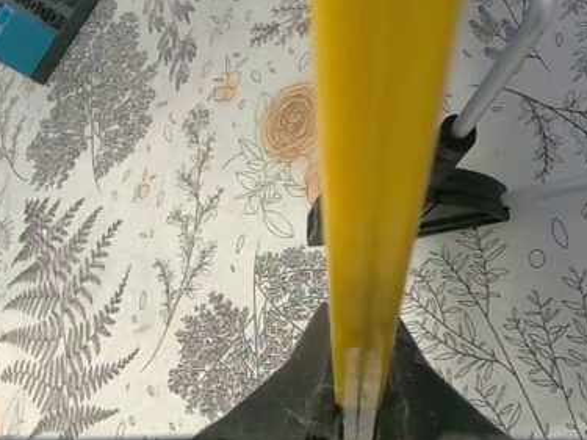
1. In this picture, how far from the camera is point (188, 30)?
37.3cm.
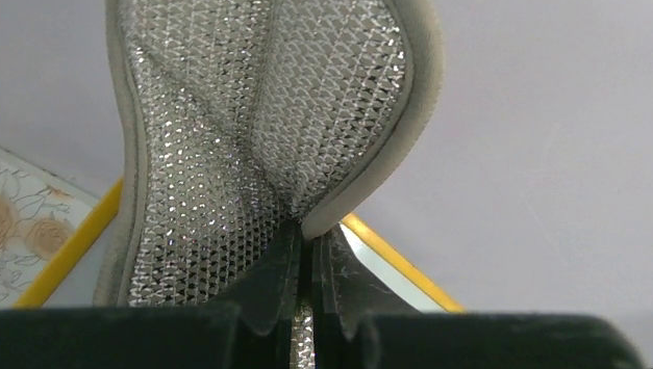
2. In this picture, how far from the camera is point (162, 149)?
12.0cm.
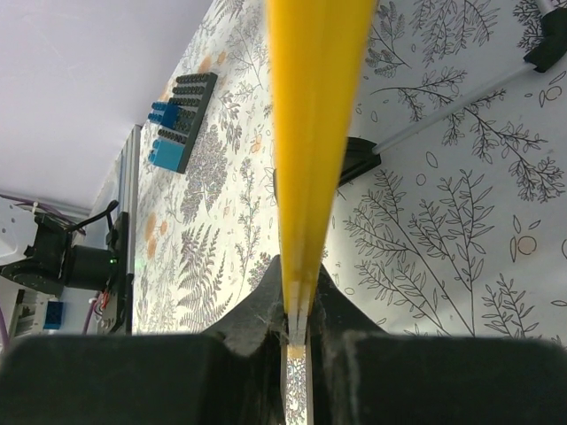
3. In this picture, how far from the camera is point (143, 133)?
70.1cm.
